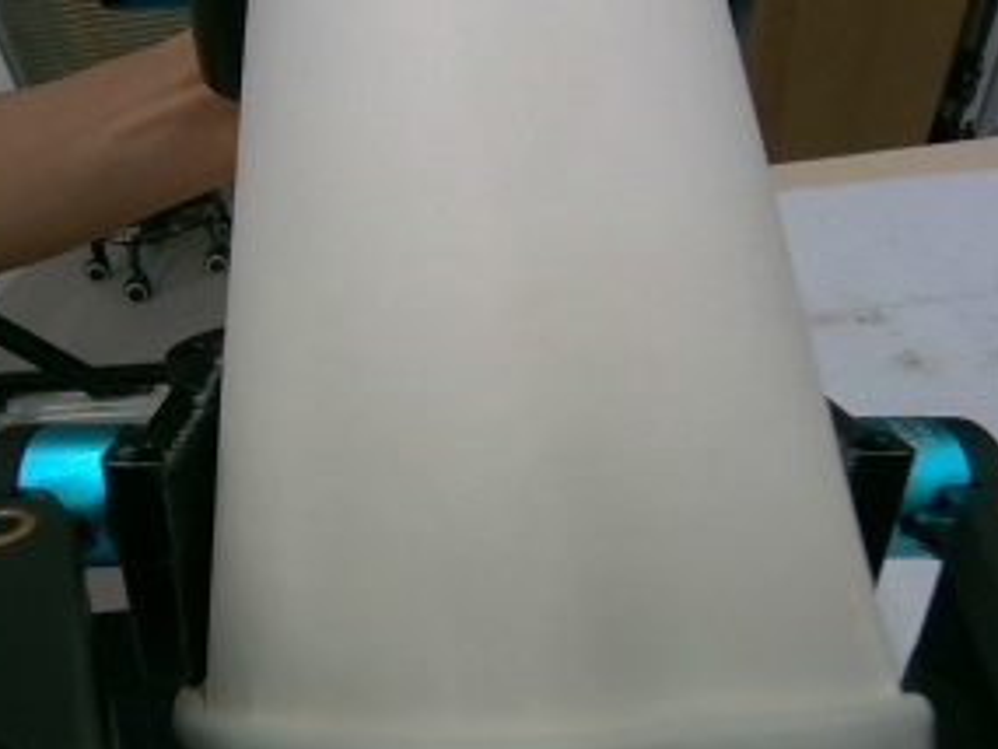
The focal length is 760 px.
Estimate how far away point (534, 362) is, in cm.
7.3
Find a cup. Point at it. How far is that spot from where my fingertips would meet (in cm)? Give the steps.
Where the fingertips would meet: at (472, 463), depth ≈ 11.2 cm
Cup: at (513, 386), depth ≈ 7.2 cm
Ahead = object depth − fingertip depth = 7.2 − 11.2 = -4.0 cm
Right of the fingertips ≈ 0.1 cm
Down from the fingertips ≈ -1.0 cm
Distance = √(ahead² + right² + down²) = √((-4.0)² + 0.1² + (-1.0)²) = 4.1 cm
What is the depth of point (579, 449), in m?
0.071
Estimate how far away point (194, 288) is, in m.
1.991
